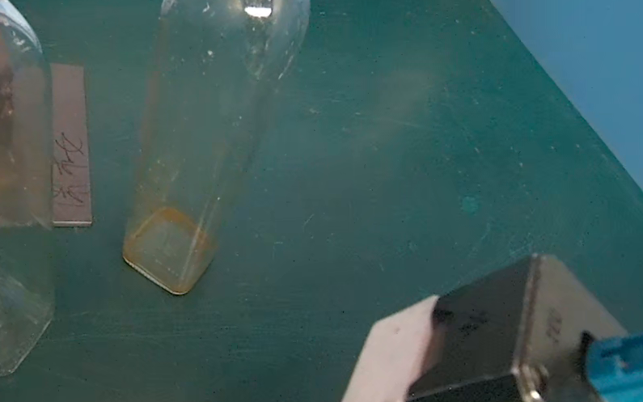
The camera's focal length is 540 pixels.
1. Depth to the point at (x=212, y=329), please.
~33.9 cm
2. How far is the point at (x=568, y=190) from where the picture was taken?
~56.8 cm
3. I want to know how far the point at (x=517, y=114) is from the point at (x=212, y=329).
~41.0 cm
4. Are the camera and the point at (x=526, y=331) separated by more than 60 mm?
yes
